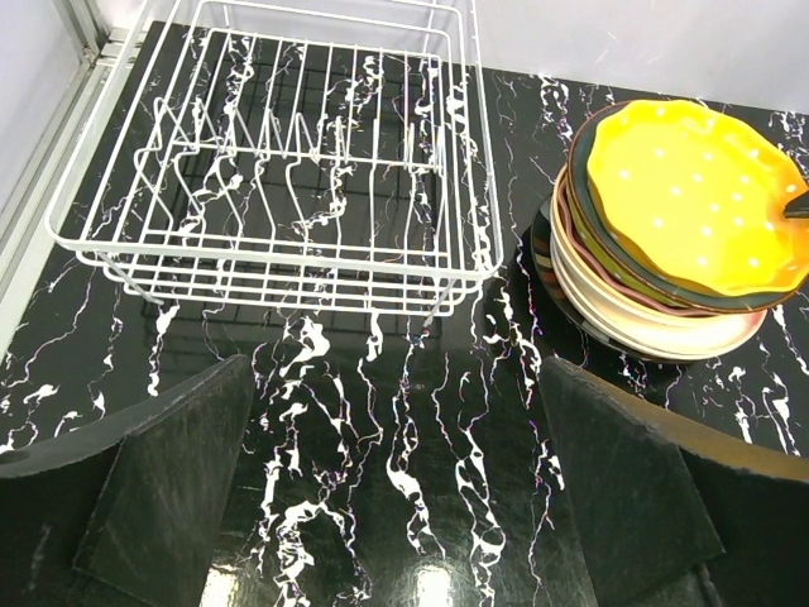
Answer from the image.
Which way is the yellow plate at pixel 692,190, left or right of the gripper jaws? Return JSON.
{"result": "right"}
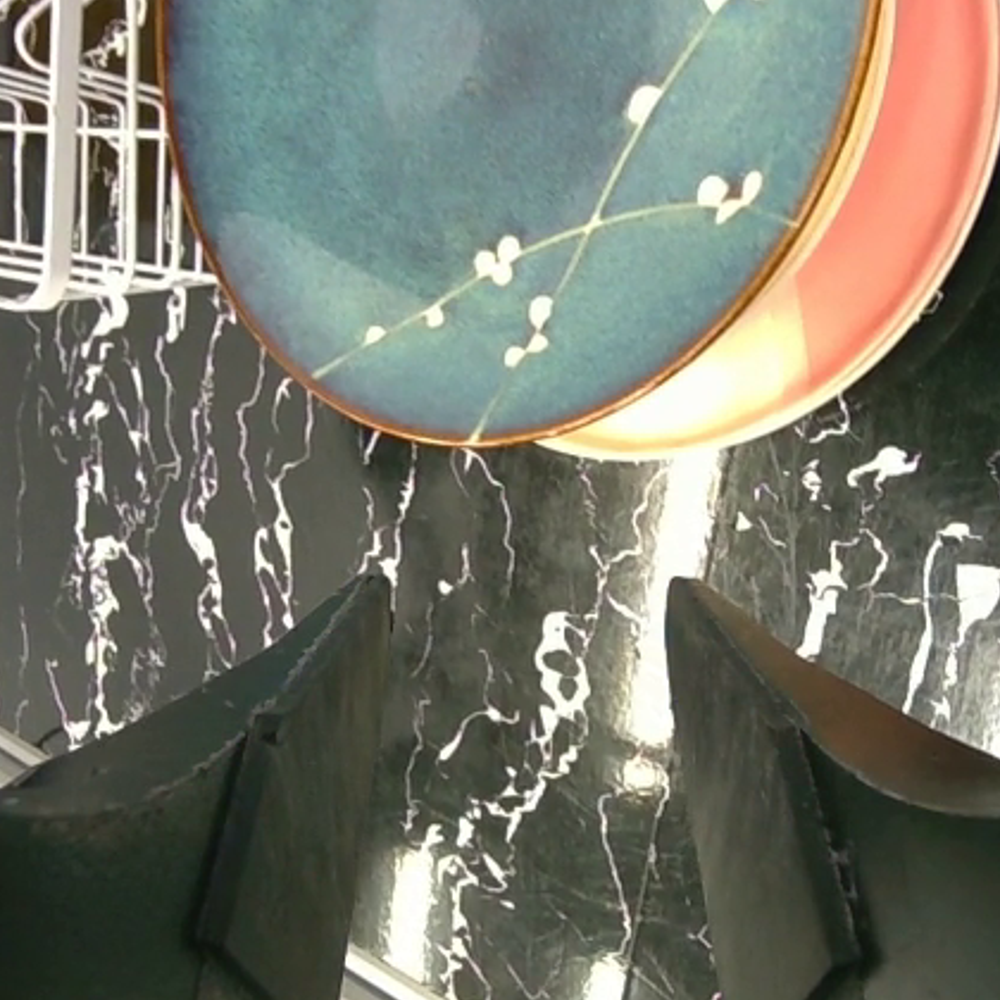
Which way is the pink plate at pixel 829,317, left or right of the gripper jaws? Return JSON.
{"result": "right"}
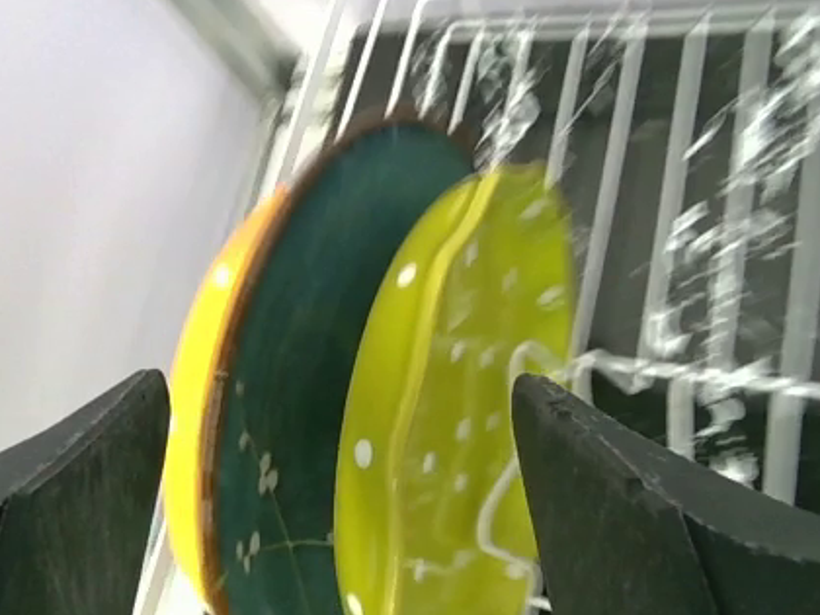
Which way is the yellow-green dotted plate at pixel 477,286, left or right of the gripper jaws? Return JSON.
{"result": "right"}
